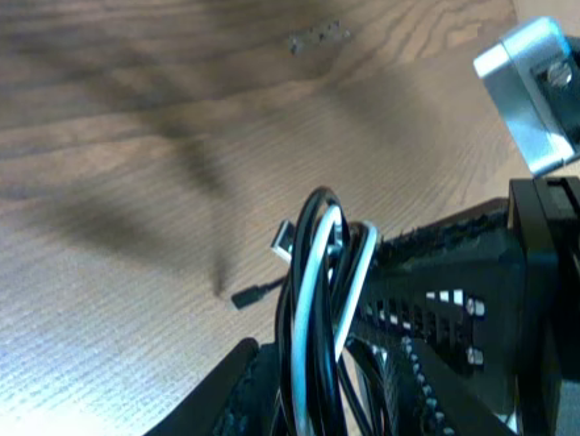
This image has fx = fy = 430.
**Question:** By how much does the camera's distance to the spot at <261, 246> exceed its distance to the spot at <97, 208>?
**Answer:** Estimated 6.8 centimetres.

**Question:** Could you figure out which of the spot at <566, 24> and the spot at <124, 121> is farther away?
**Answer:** That's the spot at <566, 24>.

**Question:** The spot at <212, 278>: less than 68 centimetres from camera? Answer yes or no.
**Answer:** Yes.

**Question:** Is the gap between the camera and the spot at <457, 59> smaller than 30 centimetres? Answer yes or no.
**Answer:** No.

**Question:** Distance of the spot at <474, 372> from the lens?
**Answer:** It's 14.4 centimetres away.

